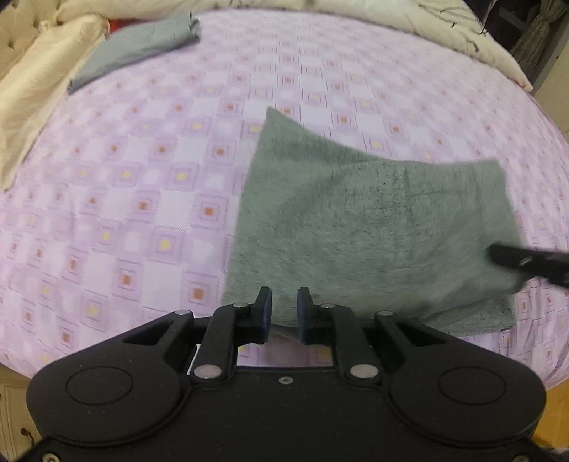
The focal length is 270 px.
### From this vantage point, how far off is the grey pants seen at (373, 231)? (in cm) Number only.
21.2

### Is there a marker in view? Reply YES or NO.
NO.

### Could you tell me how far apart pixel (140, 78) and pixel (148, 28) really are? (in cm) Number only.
22.2

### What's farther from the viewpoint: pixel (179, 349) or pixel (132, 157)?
pixel (132, 157)

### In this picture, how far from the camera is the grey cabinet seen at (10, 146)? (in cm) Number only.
Can't see any grey cabinet.

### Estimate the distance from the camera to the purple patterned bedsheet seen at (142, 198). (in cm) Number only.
23.3

